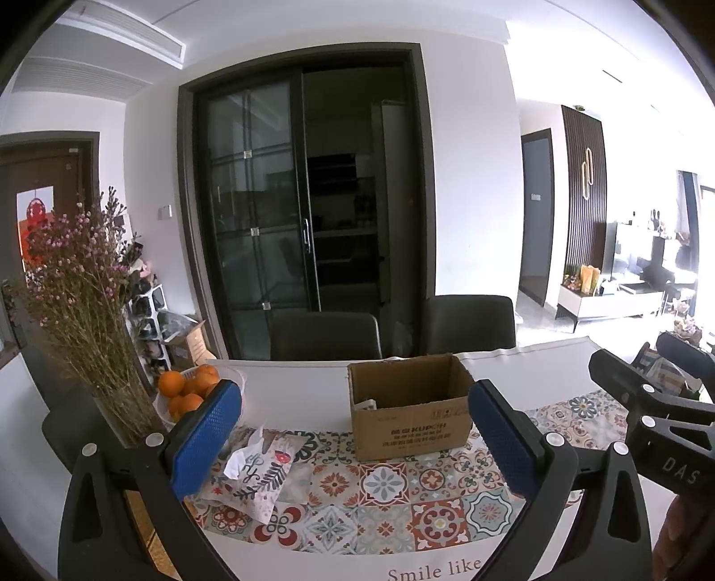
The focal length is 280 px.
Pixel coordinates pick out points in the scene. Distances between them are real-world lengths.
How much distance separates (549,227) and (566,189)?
73.7 centimetres

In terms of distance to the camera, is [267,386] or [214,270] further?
[214,270]

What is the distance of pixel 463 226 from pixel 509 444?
63.49 inches

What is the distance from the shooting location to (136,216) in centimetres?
147.7

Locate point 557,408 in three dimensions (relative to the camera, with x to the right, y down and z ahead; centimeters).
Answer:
(52.5, 27.1, 53.2)

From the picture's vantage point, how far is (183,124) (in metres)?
1.245

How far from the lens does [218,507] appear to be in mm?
370

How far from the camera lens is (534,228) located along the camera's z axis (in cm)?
310.6

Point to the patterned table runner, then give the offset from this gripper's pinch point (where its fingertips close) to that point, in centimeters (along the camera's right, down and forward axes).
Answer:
(380, 492), offset (4.8, 31.3, 29.1)

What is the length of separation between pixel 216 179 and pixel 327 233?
86.1 centimetres

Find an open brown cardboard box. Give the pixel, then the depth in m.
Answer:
(409,407), 0.434 m

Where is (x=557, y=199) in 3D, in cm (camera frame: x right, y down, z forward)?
(221.2, -114.7, 223.9)

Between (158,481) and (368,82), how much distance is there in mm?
2034

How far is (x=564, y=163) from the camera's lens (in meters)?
1.952

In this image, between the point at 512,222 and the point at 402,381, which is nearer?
the point at 402,381

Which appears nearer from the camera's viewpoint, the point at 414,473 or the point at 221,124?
the point at 414,473

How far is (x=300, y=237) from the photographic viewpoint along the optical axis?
64.96 inches

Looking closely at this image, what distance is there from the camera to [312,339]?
2.978 feet

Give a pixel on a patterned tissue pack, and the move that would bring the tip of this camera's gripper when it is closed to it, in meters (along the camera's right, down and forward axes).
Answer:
(255, 474), offset (-0.177, 0.269, 0.269)

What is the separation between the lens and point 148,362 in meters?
1.678
